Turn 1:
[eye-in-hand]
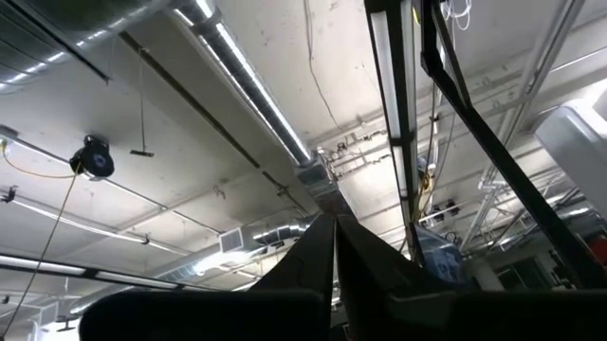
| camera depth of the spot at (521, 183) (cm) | 71.7 |
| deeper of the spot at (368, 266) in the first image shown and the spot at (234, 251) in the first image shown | spot at (234, 251) in the first image shown |
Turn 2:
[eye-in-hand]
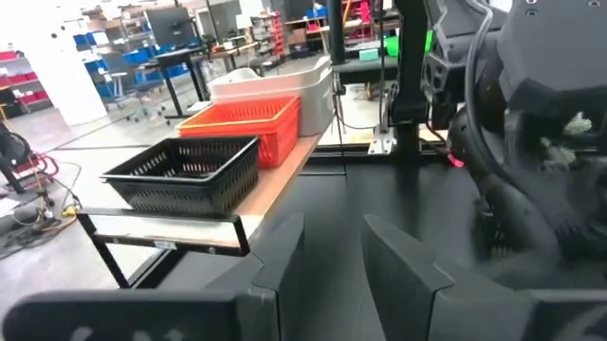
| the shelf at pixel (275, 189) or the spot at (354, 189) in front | shelf at pixel (275, 189) |
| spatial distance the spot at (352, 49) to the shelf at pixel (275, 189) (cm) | 89.6 |
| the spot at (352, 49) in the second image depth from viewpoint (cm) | 110.8 |
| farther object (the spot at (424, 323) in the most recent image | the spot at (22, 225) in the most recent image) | spot at (22, 225) in the most recent image |
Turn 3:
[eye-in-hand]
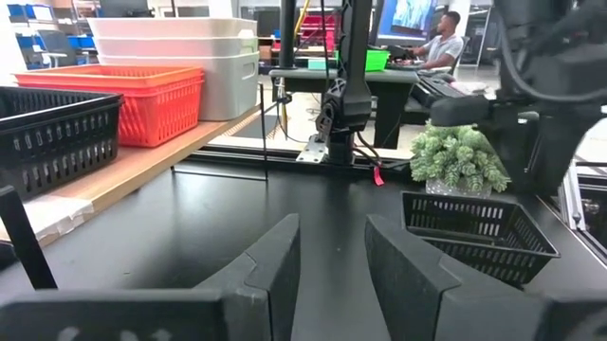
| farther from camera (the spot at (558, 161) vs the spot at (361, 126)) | spot at (361, 126) |
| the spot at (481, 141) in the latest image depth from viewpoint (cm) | 41.0 |
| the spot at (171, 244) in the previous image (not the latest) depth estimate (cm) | 31.6 |
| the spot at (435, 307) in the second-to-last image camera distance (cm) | 5.7 |
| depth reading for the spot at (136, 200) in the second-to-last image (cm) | 35.1 |
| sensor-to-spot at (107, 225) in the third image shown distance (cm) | 44.5 |
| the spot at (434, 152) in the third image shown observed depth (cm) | 44.7 |
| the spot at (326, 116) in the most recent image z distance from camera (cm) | 57.6 |
